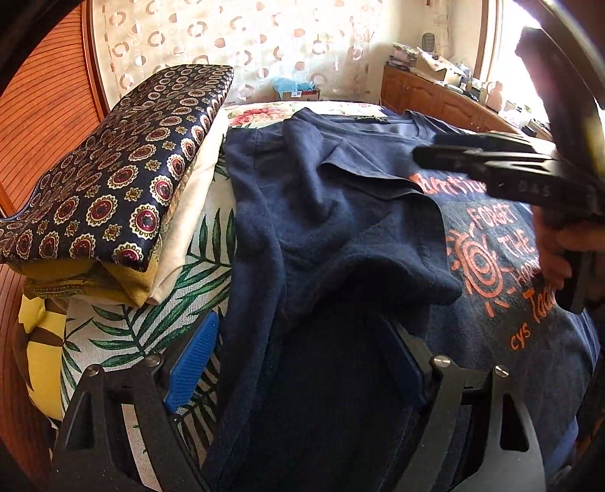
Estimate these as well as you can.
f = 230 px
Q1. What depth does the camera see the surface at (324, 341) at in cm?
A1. Estimated at 11.0 centimeters.

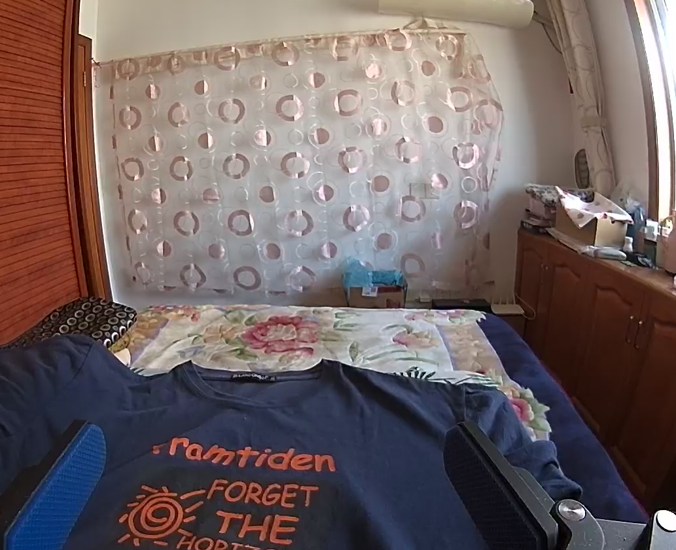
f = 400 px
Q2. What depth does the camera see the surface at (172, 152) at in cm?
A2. Estimated at 217.7 centimeters.

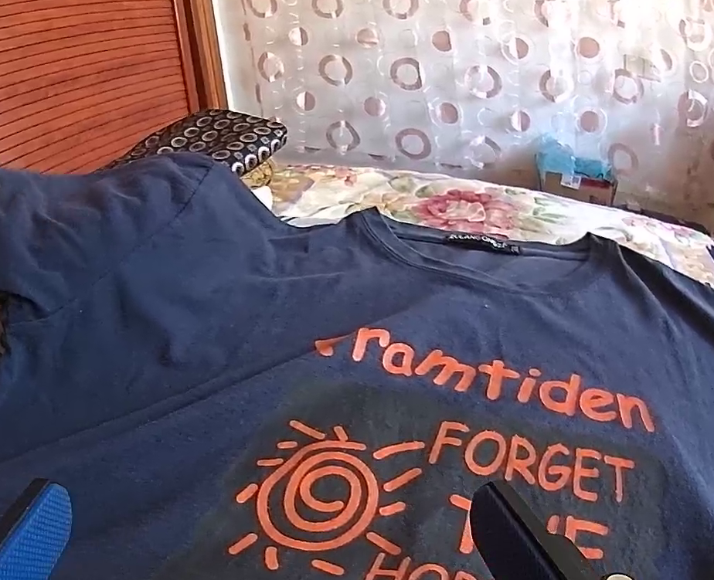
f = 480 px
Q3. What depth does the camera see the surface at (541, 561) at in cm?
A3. Estimated at 8.0 centimeters.

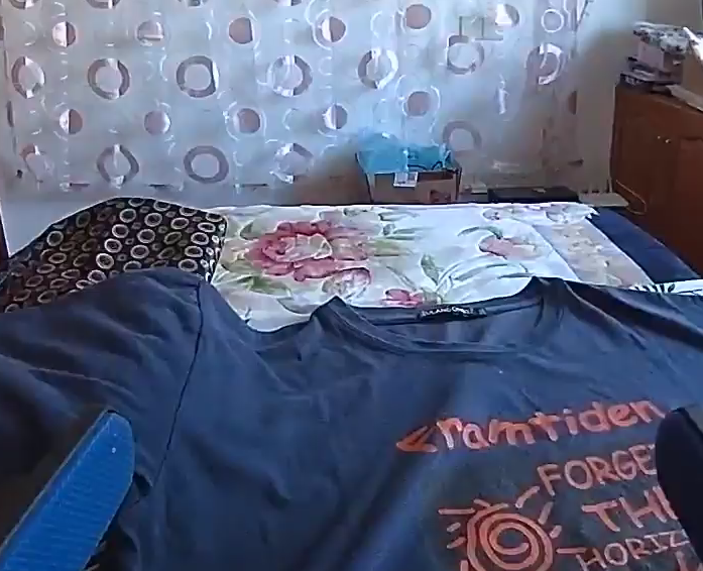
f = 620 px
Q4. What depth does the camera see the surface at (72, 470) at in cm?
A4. Estimated at 9.1 centimeters.

